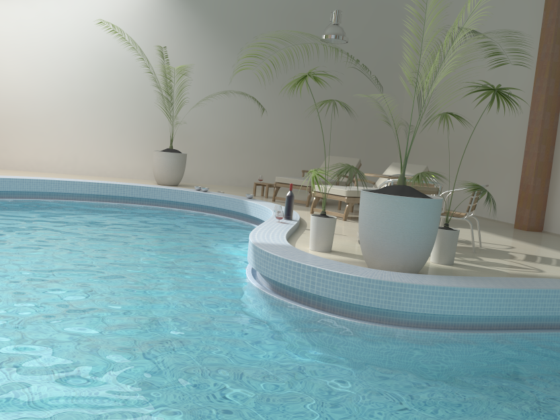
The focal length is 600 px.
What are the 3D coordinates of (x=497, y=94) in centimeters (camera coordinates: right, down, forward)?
(201, -107, 557)

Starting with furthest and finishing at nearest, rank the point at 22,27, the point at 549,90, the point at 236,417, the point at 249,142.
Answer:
1. the point at 249,142
2. the point at 22,27
3. the point at 549,90
4. the point at 236,417

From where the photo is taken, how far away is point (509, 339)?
4.23 metres

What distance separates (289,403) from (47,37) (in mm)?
10717

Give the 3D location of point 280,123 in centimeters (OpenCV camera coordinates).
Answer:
(1, -189, 1308)

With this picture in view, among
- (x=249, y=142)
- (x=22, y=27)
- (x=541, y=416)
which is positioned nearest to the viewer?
(x=541, y=416)

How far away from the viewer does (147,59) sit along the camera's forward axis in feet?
39.7

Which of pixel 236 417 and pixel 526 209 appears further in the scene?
pixel 526 209

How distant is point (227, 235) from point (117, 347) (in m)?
4.40

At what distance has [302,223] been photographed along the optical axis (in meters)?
7.58

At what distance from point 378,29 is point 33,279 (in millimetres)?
10844

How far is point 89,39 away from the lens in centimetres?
1174

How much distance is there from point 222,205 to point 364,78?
5670 millimetres

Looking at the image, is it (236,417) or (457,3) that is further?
(457,3)

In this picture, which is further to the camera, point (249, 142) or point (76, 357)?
point (249, 142)

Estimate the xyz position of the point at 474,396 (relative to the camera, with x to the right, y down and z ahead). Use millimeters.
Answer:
(1009, 968, 3113)

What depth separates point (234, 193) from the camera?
11.2 meters

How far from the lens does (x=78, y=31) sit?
11.7m

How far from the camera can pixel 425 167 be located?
928 centimetres

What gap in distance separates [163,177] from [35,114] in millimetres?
2861

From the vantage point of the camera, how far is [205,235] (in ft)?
24.6

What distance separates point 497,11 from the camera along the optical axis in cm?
1079

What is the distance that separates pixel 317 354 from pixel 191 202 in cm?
664
